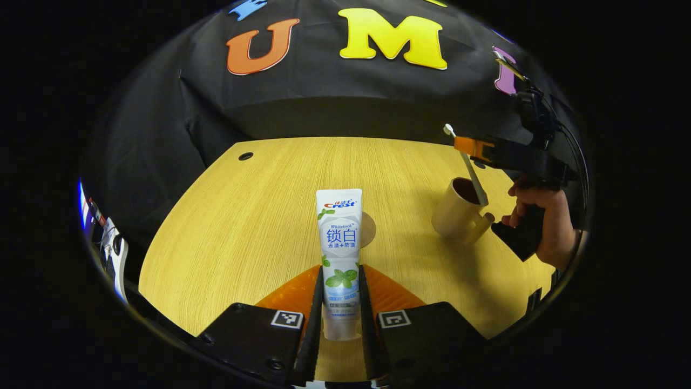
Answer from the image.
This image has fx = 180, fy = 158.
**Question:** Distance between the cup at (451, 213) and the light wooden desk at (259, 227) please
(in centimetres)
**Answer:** 33.2 centimetres

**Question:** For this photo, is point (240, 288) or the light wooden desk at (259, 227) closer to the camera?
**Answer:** point (240, 288)

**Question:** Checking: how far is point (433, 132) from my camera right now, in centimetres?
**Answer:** 52.2 centimetres

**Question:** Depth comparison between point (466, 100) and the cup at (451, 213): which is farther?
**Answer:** point (466, 100)

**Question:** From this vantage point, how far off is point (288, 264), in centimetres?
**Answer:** 23.9 centimetres

